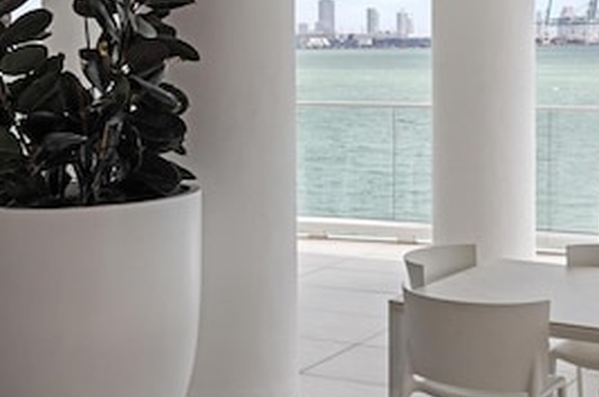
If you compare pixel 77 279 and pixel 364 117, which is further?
pixel 364 117

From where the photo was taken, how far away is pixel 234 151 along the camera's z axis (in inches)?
193

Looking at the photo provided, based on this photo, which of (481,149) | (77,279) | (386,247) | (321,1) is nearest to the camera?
(77,279)

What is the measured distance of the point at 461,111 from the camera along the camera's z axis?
7371mm

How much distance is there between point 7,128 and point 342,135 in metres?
5.83

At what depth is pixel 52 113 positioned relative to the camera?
13.8 feet

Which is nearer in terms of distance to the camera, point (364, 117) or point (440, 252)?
point (440, 252)

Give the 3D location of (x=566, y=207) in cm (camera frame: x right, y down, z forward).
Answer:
(206, 7, 886)

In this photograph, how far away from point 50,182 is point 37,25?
581 mm

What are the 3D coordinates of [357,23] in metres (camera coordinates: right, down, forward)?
(2.18, -6.54, 42.85)

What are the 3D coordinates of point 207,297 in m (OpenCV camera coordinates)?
(-0.40, 0.42, 4.97)

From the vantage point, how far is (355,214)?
978 centimetres

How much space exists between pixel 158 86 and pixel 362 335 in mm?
2704

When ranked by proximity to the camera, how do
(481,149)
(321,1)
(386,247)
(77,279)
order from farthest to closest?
(321,1) → (386,247) → (481,149) → (77,279)

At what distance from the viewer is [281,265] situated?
5.06m

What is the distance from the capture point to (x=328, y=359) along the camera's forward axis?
6.02m

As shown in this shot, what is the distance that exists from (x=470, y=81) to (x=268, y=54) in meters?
2.72

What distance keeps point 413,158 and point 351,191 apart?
62 cm

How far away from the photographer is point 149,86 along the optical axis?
4.12m

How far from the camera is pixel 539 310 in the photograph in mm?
3444

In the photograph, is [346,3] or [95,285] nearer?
[95,285]

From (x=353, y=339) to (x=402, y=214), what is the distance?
333 cm

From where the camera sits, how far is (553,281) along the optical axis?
4.20 metres
